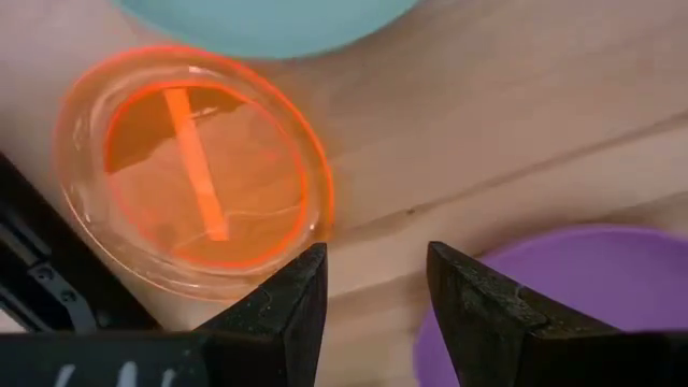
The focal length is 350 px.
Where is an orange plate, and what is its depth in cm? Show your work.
Pixel: (199, 171)
Edge pixels: (118, 56), (260, 274)
Apparent span = sqrt((260 - 118)**2 + (274 - 56)**2) = 260 px
True span ~ 15.0 cm
Depth = focal length * true span / apparent span = 350 * 15.0 / 260 = 20.2 cm
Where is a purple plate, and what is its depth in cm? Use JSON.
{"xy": [602, 274], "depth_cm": 22.3}
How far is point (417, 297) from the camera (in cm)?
24.8
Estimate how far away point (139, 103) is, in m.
0.185
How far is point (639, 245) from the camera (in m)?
0.202
